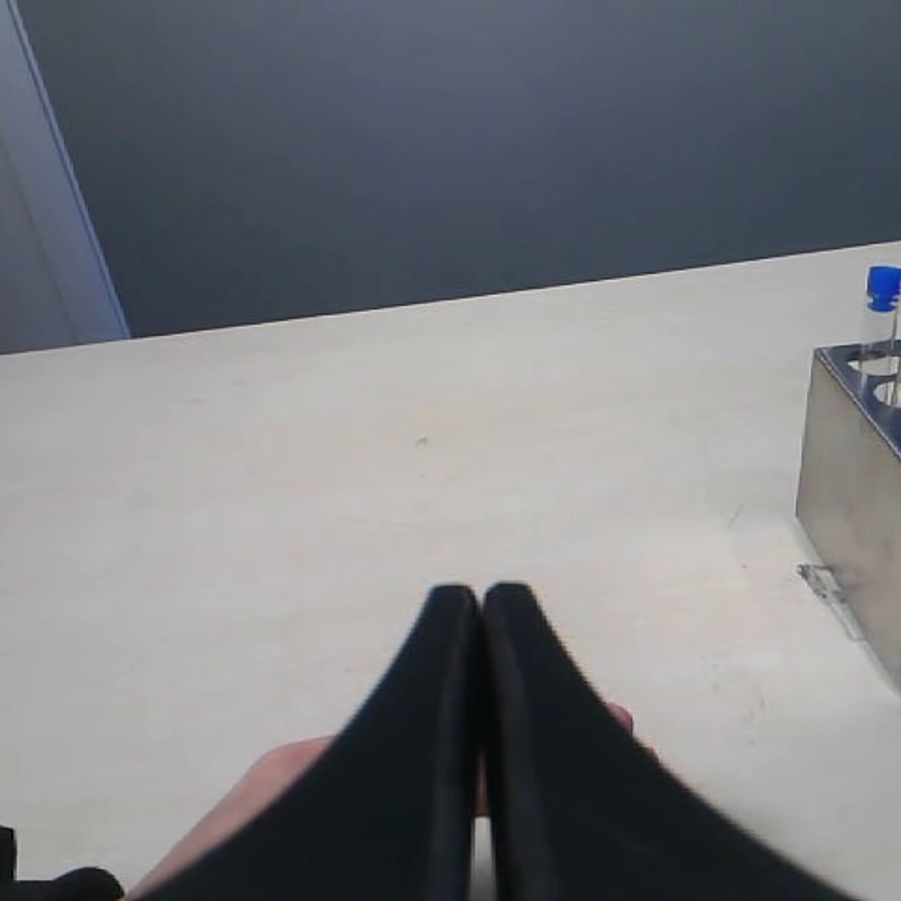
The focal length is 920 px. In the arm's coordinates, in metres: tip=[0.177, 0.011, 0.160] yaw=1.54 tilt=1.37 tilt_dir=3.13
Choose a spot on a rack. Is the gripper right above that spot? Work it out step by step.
Rack: pixel (894, 509)
Where the gripper would land: below the picture
Error right in the picture ≈ 0.144 m
Error up in the picture ≈ 0.189 m
Picture right, in the arm's axes = (cos(yaw), sin(yaw)) = (cos(1.54), sin(1.54)) = (0.031, 1.000)
Picture up, in the arm's axes = (-sin(yaw), cos(yaw)) = (-1.000, 0.031)
Move = error right × picture right + error up × picture up = 0.144 × (0.031, 1.000) + 0.189 × (-1.000, 0.031) = (-0.185, 0.150) m
Target = tip + move = (0.177, 0.011) + (-0.185, 0.150) = (-0.008, 0.161) m
Length of the move = √((-0.185)² + 0.150²) = 0.238 m
Lined up (within 0.02 m)? 0.238 ≥ 0.02, so no
